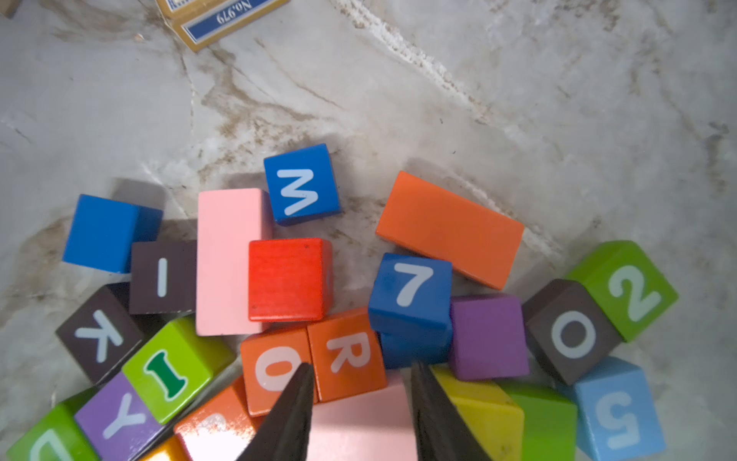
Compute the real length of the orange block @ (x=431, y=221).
about 59mm
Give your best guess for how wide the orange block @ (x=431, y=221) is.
about 27mm
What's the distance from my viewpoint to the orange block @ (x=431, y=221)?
about 113mm
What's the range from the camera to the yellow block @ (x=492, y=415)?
about 92mm
